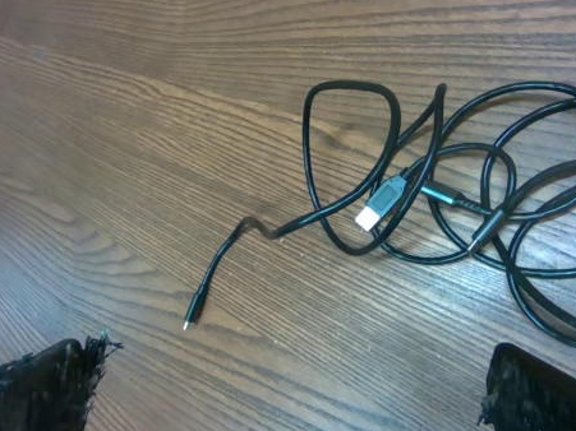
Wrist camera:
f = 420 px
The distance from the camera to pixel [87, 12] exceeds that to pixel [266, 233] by 18.3cm.
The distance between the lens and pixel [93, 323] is 38.9cm.
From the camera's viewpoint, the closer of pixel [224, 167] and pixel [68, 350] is pixel [68, 350].
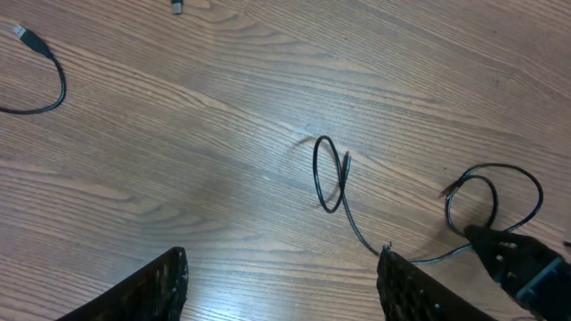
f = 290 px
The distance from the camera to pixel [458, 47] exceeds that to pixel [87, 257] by 7.4cm.
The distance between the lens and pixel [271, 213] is 41.7cm.
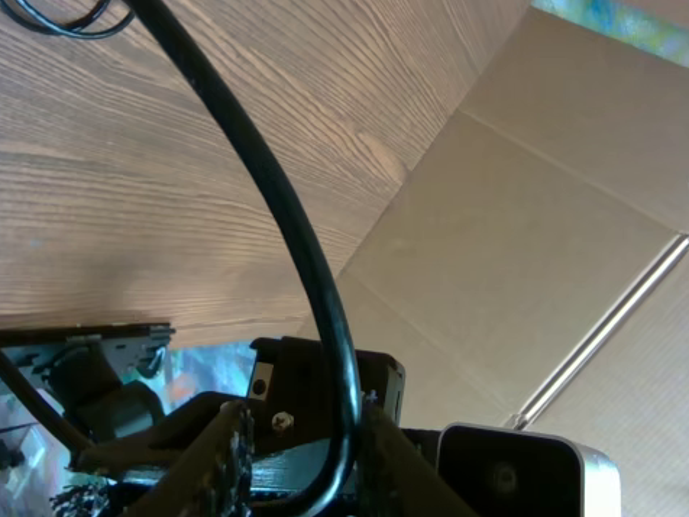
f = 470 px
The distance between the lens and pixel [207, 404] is 15.3cm.
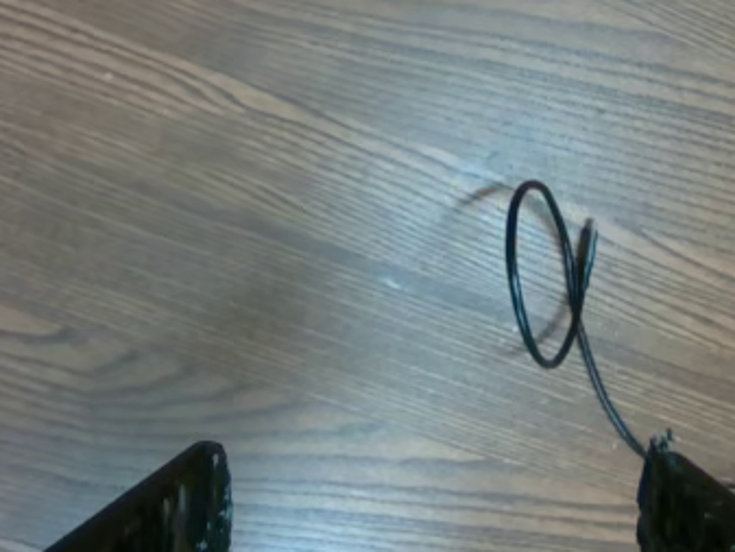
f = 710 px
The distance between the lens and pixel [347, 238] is 41.5cm.
